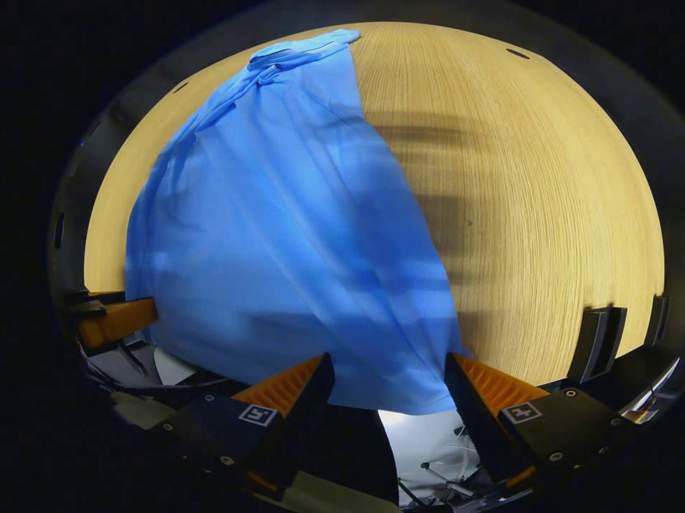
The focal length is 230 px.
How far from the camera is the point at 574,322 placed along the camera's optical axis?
101mm

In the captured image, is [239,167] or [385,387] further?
[239,167]

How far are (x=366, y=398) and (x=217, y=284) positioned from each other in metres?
0.15

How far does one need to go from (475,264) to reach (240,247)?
0.17 metres

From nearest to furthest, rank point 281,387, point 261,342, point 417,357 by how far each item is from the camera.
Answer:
1. point 281,387
2. point 417,357
3. point 261,342

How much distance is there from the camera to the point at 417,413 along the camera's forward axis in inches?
5.03

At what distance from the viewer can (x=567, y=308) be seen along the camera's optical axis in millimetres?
105

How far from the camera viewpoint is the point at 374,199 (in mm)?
144

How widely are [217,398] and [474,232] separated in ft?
0.60

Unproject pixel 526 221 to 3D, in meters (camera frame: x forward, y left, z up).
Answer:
(0.122, -0.129, 0.030)

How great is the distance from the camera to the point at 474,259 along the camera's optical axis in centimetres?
12.8

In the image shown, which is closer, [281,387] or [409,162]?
[281,387]

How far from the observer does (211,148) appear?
0.575ft

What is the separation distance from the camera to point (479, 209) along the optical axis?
13.1 cm

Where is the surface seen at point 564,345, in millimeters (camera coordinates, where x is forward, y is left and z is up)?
(101, -169, -81)

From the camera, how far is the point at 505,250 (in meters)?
0.12

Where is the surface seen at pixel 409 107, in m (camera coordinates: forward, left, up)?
(0.153, -0.050, 0.148)

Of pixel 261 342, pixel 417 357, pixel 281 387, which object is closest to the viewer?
pixel 281 387

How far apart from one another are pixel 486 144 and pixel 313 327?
8.02 inches

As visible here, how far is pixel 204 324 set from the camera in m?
0.16

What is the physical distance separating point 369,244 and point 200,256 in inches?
5.52

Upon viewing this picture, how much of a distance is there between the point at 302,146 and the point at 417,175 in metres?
0.09
